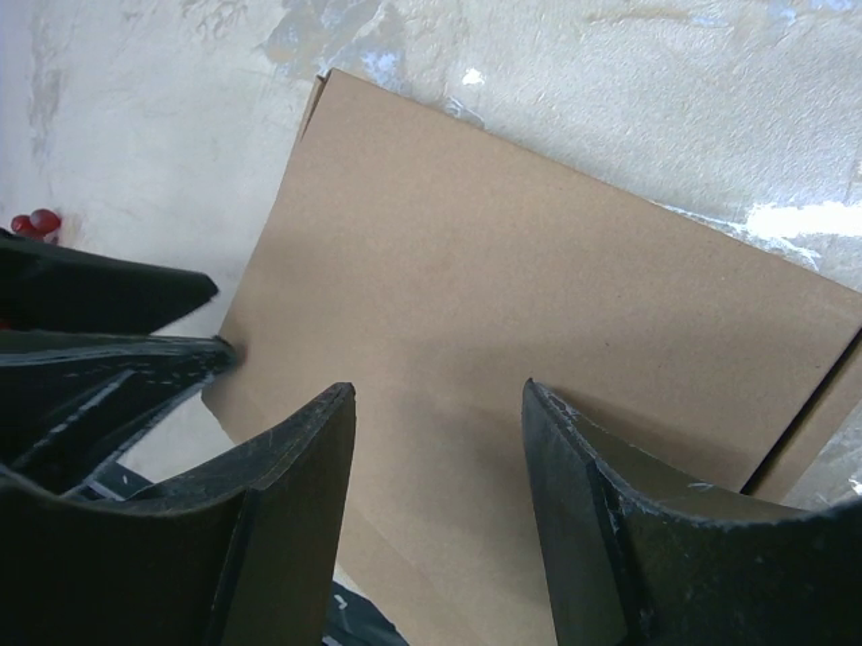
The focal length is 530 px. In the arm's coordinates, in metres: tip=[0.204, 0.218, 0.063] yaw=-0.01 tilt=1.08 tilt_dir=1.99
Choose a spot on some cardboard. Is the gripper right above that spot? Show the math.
Cardboard: pixel (435, 265)
Where the gripper would land: (471, 391)
Gap right in the image ≈ -0.013 m
Gap up in the image ≈ 0.040 m
Image right, in the arm's axes = (cos(yaw), sin(yaw)) = (cos(-0.01), sin(-0.01)) = (1.000, -0.010)
Image up, in the arm's axes = (-sin(yaw), cos(yaw)) = (0.010, 1.000)
Move = gap right × image right + gap up × image up = -0.013 × (1.000, -0.010) + 0.040 × (0.010, 1.000) = (-0.013, 0.040) m
Target = tip + move = (0.204, 0.218) + (-0.013, 0.040) = (0.191, 0.258) m
Length of the move = √((-0.013)² + 0.040²) = 0.042 m
Lined up (within 0.02 m)? 0.042 ≥ 0.02, so no
